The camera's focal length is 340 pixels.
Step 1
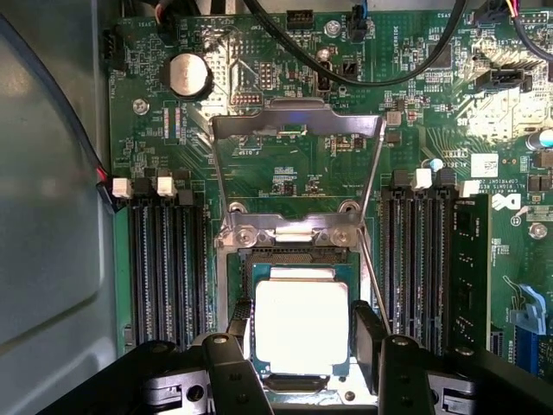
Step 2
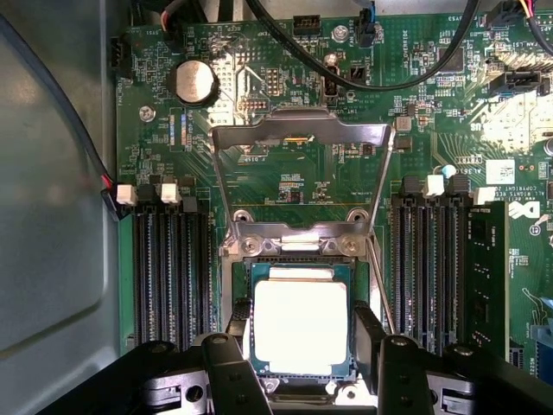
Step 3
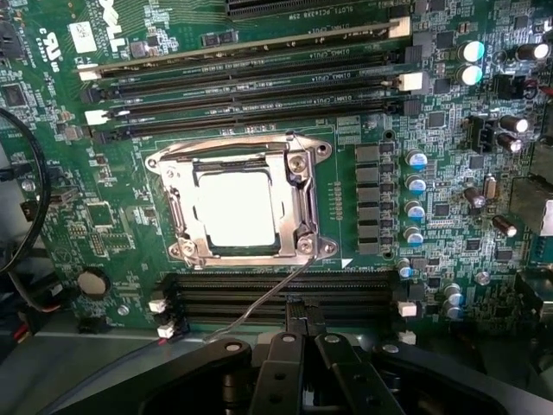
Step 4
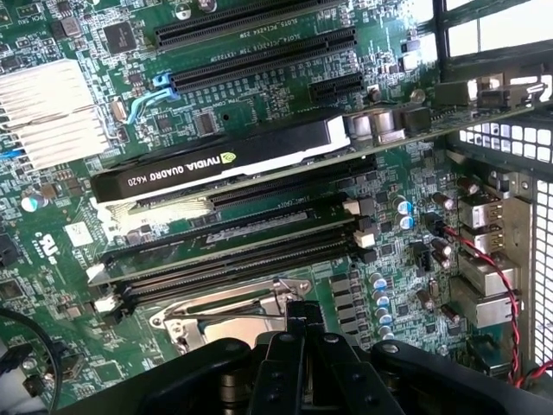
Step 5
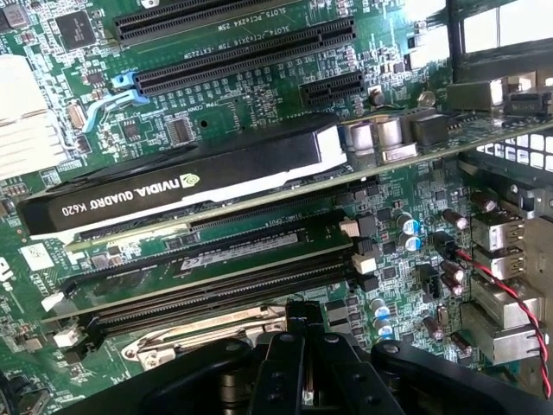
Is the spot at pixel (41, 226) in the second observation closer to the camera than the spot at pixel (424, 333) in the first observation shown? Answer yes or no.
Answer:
yes
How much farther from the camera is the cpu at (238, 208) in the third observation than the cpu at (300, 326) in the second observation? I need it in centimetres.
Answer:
2.9cm
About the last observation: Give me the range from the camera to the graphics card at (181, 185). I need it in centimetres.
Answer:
8.7cm
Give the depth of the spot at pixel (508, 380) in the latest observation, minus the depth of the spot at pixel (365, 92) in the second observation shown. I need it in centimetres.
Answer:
4.0cm
